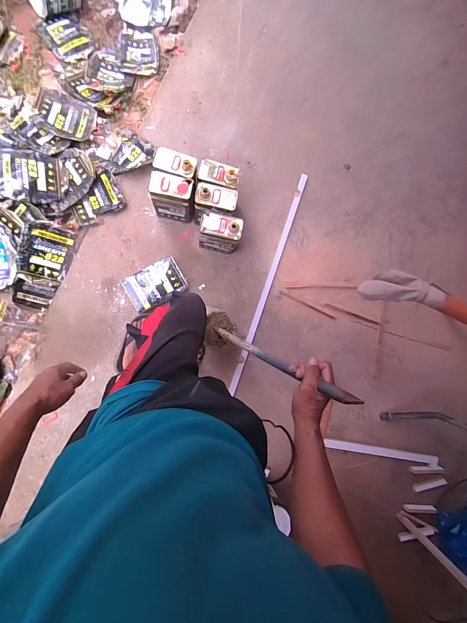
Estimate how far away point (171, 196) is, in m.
1.194
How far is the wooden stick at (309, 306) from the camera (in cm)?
144.1
